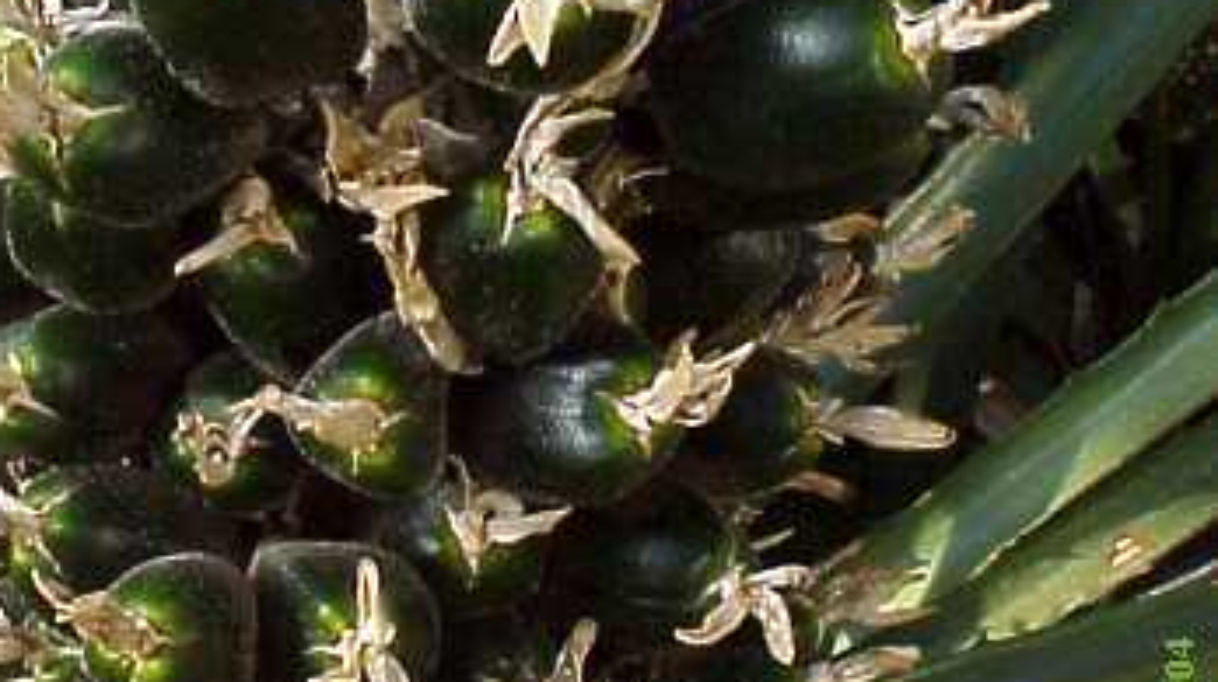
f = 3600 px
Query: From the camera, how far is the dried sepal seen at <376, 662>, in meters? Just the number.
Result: 0.39
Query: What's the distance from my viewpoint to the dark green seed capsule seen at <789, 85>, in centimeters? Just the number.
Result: 38
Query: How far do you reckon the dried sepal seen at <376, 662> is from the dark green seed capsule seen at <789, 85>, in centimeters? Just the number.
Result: 8
